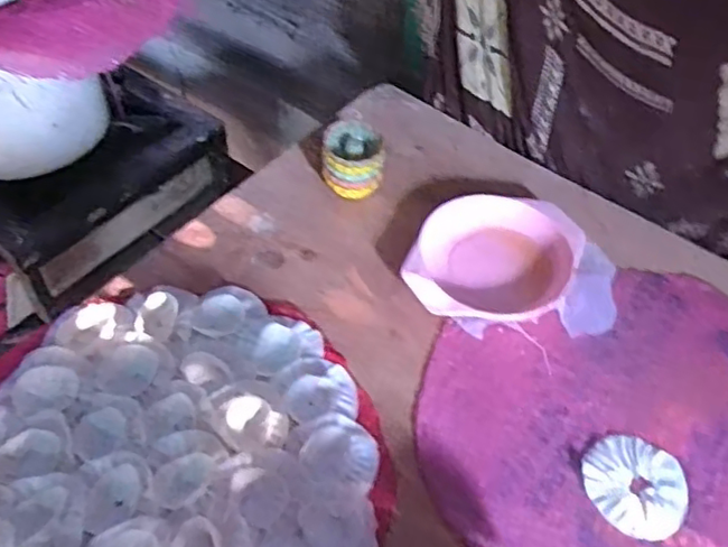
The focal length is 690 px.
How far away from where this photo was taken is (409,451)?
0.571 m

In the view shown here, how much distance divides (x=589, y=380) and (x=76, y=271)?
2.106ft

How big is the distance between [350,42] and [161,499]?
77.6cm

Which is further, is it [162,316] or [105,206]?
[105,206]

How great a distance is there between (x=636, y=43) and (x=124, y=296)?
1.757 ft

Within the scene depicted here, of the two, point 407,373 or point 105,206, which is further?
point 105,206

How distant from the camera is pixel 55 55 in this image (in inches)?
23.67

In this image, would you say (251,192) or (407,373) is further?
(251,192)

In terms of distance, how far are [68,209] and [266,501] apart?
44.9 cm

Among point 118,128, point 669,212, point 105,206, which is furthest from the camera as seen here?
point 118,128

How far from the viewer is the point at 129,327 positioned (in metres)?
0.621

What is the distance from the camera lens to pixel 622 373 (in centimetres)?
62.2

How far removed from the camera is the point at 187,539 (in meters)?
0.515

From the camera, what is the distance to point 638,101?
0.675 meters

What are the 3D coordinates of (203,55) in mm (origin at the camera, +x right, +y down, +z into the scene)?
(-295, -404, 1238)

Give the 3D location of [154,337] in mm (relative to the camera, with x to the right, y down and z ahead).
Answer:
(-179, 52, 607)

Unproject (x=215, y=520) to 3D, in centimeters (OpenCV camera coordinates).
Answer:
(-10.5, 17.4, 52.0)

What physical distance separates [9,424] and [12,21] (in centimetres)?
32.7

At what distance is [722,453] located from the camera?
1.897ft

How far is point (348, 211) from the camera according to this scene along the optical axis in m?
0.713

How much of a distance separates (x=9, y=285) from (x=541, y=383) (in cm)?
62.0

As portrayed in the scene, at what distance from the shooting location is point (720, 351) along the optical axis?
24.85 inches

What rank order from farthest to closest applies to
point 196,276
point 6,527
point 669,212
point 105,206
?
point 105,206
point 669,212
point 196,276
point 6,527
